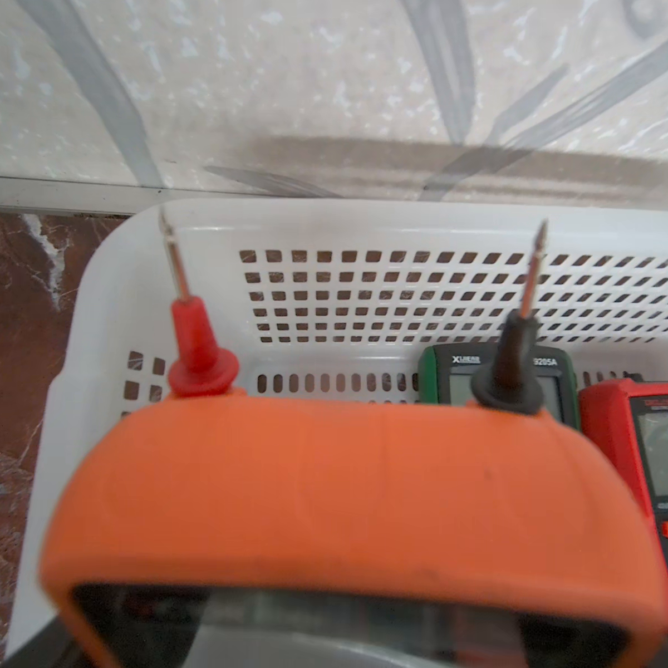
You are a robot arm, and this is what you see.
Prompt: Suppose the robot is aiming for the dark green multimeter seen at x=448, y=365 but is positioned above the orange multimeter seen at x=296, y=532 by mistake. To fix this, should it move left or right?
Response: Right

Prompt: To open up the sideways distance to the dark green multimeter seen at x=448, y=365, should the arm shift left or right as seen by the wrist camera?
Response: Left

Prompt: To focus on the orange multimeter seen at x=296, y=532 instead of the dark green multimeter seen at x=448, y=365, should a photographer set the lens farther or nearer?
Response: Nearer

